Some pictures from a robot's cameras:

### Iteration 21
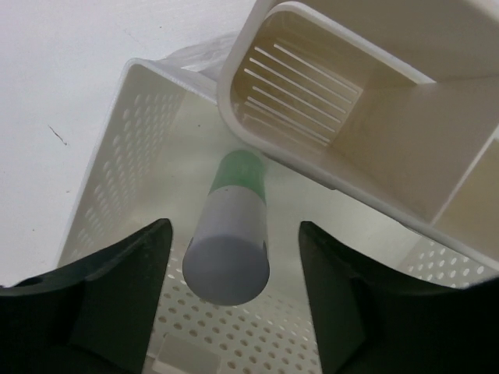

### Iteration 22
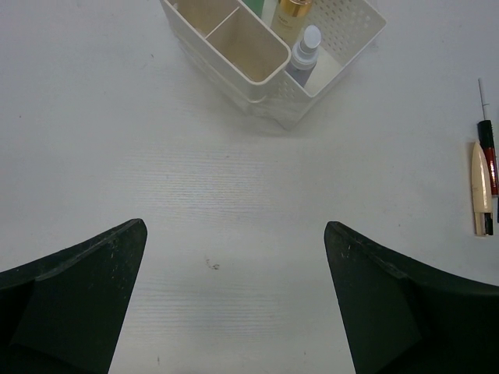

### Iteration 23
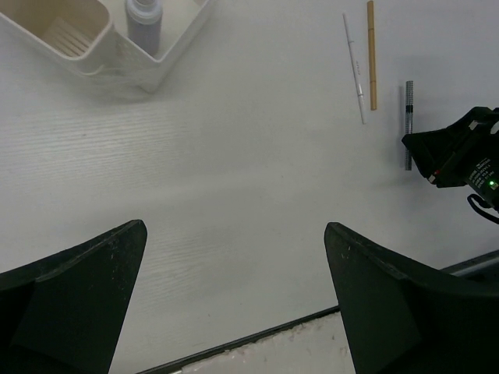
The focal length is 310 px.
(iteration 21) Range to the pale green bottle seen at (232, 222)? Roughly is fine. 0.10 m
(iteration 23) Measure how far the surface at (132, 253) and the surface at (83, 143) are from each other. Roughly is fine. 0.23 m
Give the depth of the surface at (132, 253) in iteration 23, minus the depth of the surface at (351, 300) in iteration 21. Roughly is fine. 0.06 m
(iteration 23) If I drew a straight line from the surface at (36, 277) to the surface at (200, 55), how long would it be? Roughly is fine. 0.32 m
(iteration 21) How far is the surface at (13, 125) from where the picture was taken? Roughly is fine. 0.21 m
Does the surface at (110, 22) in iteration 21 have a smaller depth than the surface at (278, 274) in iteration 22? yes
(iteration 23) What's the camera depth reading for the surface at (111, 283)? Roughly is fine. 0.11 m
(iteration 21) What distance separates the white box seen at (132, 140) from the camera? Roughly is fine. 0.14 m
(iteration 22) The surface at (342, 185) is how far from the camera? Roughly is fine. 0.38 m
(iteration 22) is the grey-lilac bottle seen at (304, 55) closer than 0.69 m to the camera yes
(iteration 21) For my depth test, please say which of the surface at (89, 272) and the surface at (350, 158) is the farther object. the surface at (350, 158)
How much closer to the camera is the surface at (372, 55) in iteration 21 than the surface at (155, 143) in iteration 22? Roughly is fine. 0.26 m
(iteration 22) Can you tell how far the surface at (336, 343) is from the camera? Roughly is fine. 0.35 m
